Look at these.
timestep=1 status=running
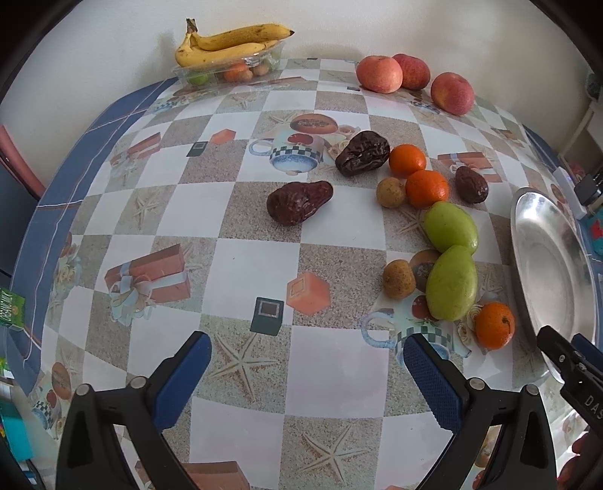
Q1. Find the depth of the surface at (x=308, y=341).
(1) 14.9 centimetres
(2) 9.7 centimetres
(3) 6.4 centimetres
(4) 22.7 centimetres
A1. (1) 14.9 centimetres

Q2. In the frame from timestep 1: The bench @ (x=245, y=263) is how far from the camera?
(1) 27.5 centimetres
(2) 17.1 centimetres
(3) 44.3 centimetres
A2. (2) 17.1 centimetres

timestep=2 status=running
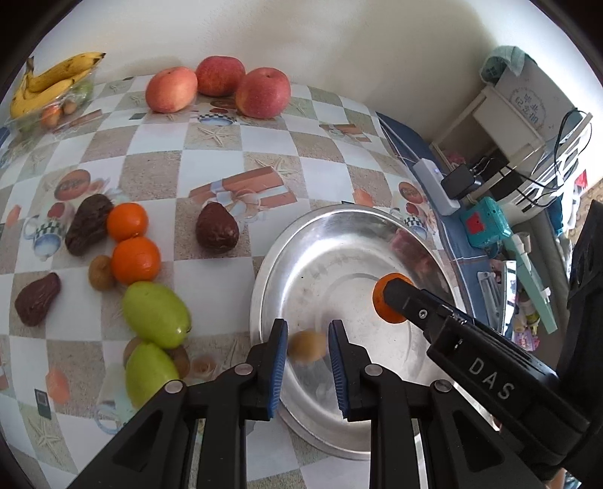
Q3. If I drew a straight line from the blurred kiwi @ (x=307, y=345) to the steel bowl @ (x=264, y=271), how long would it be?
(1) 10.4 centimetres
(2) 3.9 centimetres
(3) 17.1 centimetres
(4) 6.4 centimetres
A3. (4) 6.4 centimetres

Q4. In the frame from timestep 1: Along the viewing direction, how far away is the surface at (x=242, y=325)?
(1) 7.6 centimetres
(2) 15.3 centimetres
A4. (2) 15.3 centimetres

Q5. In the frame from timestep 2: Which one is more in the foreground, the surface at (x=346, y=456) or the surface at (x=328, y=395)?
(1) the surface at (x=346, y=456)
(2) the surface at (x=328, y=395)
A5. (1) the surface at (x=346, y=456)

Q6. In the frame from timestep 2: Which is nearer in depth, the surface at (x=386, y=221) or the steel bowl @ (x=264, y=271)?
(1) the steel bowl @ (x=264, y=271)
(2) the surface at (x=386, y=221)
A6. (1) the steel bowl @ (x=264, y=271)

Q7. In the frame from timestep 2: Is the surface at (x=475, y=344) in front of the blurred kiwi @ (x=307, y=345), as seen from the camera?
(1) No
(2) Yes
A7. (2) Yes

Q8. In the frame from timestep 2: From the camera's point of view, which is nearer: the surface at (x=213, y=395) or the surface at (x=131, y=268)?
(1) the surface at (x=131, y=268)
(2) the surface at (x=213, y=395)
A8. (2) the surface at (x=213, y=395)

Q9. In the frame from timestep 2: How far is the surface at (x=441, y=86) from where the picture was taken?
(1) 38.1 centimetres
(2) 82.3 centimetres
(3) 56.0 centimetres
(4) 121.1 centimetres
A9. (1) 38.1 centimetres

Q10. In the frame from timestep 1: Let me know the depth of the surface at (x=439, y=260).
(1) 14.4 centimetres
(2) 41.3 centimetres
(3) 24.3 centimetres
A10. (1) 14.4 centimetres

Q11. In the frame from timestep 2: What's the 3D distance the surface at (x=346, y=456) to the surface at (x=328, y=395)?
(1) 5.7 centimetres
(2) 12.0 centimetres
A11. (1) 5.7 centimetres

